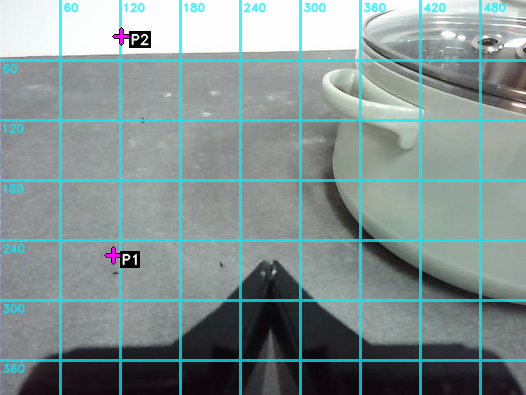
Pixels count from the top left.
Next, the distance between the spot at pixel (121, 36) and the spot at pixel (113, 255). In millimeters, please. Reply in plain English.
Around 531 millimetres.
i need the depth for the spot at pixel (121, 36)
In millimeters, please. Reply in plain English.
It's about 664 millimetres away.
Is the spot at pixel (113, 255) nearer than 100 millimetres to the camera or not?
no
